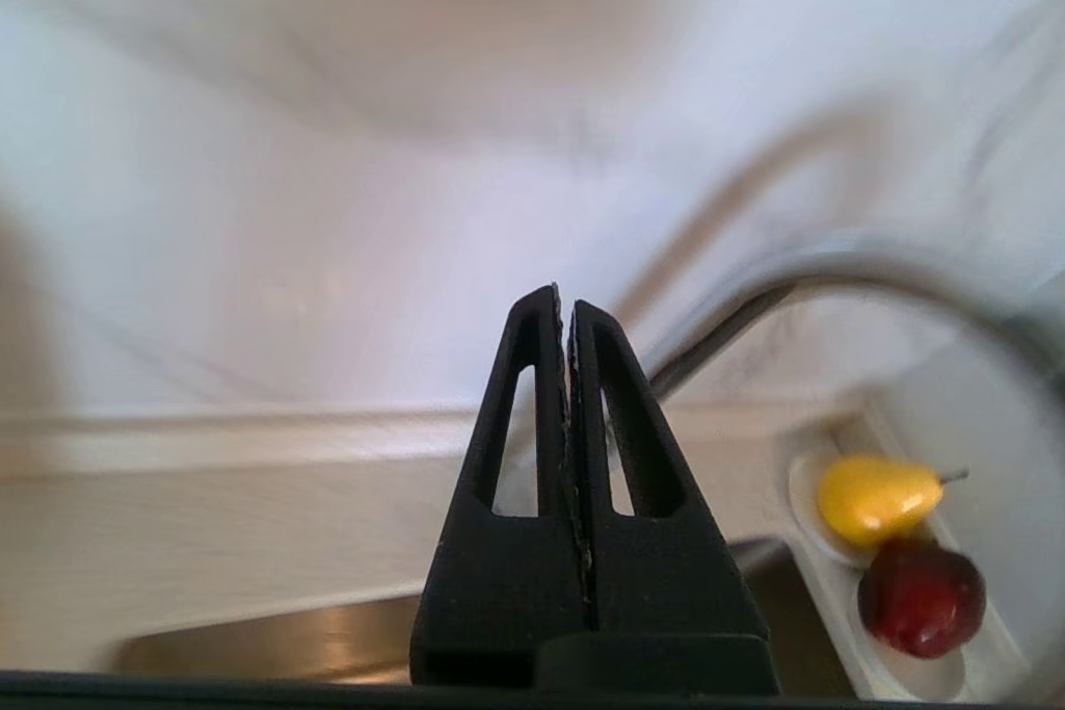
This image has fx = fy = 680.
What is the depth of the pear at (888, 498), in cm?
55.9
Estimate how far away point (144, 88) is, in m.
0.212
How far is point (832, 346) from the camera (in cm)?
53.2
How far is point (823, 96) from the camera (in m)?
0.293
